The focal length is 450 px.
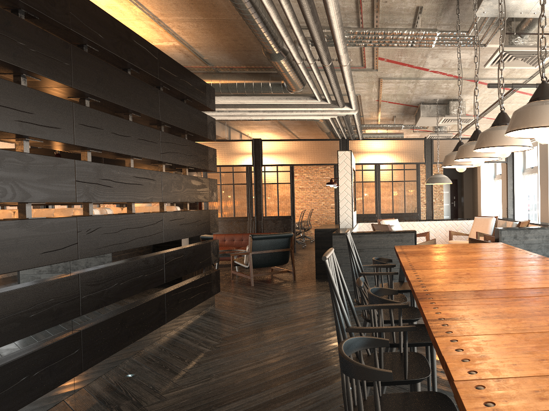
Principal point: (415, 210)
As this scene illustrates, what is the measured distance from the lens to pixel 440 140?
1057cm

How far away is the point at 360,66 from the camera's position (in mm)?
6055

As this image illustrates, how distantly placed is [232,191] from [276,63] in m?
7.20

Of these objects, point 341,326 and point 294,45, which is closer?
point 341,326

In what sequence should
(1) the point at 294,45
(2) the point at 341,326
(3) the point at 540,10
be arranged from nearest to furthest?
1. (2) the point at 341,326
2. (3) the point at 540,10
3. (1) the point at 294,45

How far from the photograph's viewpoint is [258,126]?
10598 millimetres

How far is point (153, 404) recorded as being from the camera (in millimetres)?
2830

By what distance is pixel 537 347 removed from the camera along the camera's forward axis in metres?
1.40

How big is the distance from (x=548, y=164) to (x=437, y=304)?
731 cm

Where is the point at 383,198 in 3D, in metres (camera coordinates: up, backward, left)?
(0.30, -11.51, 0.85)

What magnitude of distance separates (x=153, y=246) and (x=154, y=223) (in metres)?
0.24

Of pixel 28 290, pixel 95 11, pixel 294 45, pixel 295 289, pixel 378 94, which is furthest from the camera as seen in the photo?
pixel 378 94

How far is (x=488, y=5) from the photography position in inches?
145

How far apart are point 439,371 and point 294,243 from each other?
28.4 feet

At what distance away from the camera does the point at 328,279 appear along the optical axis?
1963 millimetres

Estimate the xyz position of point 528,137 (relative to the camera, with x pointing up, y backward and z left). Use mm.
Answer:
(359, -2213, -559)

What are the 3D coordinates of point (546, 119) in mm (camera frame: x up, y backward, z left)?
(384, -1879, -549)

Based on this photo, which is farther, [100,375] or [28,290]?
[100,375]

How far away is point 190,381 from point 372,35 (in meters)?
3.35

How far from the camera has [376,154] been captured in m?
10.4

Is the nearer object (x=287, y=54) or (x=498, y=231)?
(x=287, y=54)

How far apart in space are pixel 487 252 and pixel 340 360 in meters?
2.50

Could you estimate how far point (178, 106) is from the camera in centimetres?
462
